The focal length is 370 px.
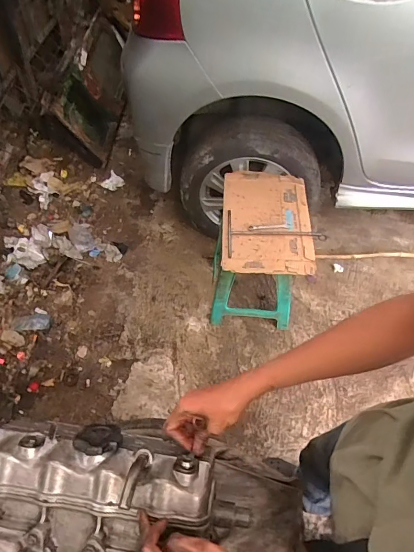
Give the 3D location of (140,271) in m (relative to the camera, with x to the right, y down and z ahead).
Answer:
(-0.292, -0.018, 1.615)

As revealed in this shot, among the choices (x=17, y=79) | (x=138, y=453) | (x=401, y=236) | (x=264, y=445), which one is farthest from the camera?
(x=401, y=236)

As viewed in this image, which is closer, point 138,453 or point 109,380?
point 138,453

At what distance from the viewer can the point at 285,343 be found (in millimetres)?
1500

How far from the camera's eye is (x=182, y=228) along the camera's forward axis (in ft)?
5.719

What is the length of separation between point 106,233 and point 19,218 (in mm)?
373

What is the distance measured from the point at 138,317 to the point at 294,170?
833mm

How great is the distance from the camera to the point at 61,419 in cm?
127.2

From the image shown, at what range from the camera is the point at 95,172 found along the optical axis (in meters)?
1.822

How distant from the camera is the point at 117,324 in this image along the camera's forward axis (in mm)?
1471

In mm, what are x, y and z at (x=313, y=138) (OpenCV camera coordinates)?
(450, -585, 1561)

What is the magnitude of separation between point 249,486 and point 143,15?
4.308ft

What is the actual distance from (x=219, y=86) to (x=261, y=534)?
1.158m

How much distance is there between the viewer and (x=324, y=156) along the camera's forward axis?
168.0 cm

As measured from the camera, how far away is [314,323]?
157.8cm

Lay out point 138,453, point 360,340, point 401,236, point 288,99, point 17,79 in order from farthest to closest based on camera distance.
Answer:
1. point 401,236
2. point 17,79
3. point 288,99
4. point 138,453
5. point 360,340

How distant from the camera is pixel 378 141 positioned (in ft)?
4.122

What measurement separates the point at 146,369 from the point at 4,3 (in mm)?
1535

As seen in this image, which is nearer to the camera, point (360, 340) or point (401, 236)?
point (360, 340)

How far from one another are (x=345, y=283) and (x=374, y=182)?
0.465m

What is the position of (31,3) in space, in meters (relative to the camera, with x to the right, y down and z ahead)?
(-0.760, -1.179, 1.601)

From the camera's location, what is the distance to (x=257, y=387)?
18.51 inches
